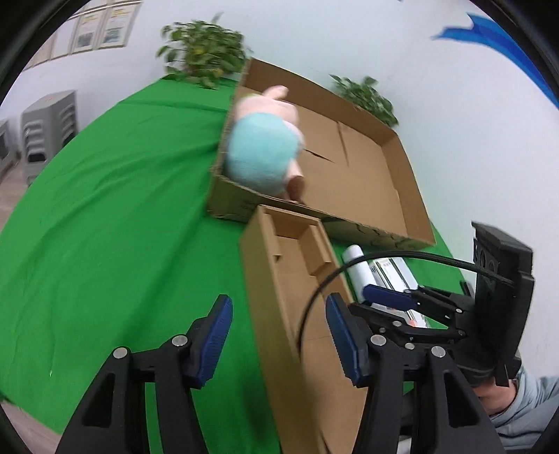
### The surface at (290, 80) closer than 20 cm to the lens?
(A) Yes (B) No
(B) No

### What's the range from the camera to the surface at (346, 188)?
(A) 29.2 cm (B) 46.9 cm (C) 11.3 cm (D) 18.2 cm
(B) 46.9 cm

### For this image, determine the depth of the surface at (454, 146).
(A) 73.3 cm (B) 36.4 cm (C) 147.7 cm (D) 18.0 cm
(A) 73.3 cm

### How far is the surface at (140, 186) from where the picture was taken?
(A) 30.3 cm (B) 45.9 cm
(A) 30.3 cm

### quick q: the surface at (373, 163) farther from cam than the surface at (244, 295)?
(A) Yes (B) No
(A) Yes

### how far between the surface at (244, 295) and the surface at (373, 163)
(A) 15.7 cm (B) 51.8 cm (C) 94.1 cm (D) 28.5 cm
(B) 51.8 cm

